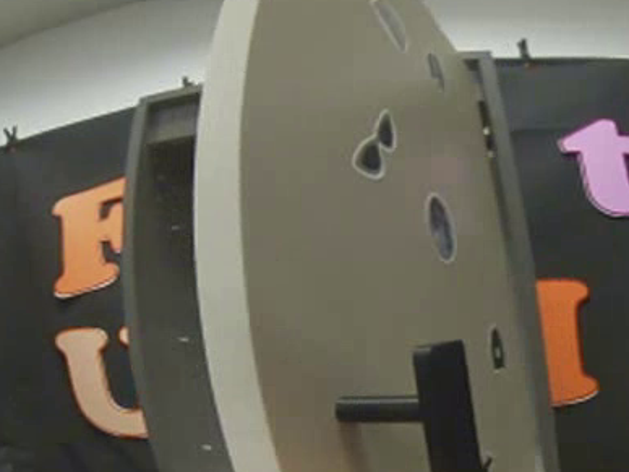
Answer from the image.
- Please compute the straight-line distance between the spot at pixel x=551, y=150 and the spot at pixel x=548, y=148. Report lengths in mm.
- Roughly 9 mm.
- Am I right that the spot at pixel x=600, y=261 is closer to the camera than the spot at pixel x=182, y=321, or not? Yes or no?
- No
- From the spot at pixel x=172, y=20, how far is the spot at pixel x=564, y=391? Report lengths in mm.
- It comes to 2361 mm.
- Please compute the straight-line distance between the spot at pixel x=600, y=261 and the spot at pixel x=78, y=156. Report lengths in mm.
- It's about 1369 mm.
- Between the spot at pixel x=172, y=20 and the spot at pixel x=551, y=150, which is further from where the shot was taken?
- The spot at pixel x=172, y=20 is deeper.
